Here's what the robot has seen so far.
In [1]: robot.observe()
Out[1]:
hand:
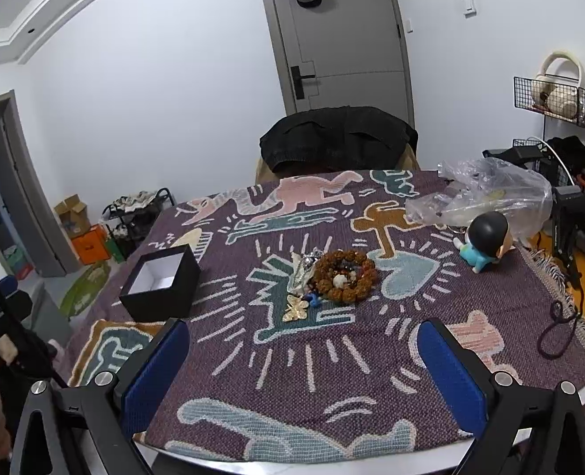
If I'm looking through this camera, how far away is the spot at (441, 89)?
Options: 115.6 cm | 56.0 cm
115.6 cm
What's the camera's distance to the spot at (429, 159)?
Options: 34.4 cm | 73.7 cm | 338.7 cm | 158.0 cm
158.0 cm
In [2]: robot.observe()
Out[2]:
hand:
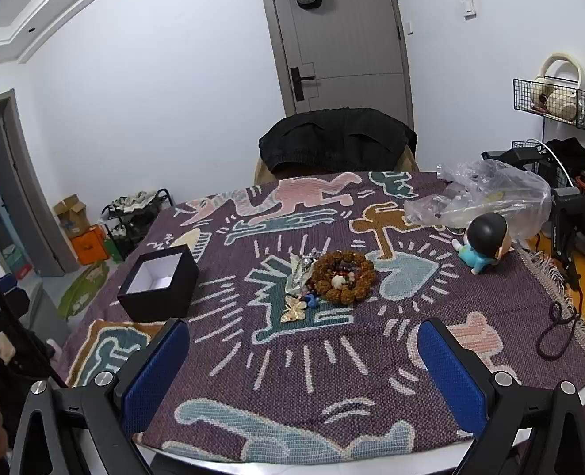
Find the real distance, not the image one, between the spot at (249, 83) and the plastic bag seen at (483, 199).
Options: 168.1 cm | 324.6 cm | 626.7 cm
168.1 cm
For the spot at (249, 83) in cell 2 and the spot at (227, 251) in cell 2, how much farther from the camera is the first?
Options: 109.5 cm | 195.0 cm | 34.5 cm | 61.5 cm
109.5 cm
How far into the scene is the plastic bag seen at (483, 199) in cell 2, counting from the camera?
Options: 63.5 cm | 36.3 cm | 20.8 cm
36.3 cm
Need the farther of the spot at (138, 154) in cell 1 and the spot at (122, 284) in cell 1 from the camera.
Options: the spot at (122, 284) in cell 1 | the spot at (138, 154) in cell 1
the spot at (138, 154) in cell 1
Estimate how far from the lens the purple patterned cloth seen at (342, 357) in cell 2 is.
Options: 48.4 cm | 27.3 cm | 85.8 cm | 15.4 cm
27.3 cm
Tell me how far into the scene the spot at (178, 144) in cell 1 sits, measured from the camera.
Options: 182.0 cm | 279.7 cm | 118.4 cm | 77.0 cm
182.0 cm
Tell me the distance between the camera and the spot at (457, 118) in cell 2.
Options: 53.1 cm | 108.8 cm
108.8 cm
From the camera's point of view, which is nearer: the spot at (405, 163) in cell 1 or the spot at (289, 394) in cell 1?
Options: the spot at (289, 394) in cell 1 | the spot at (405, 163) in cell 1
the spot at (289, 394) in cell 1
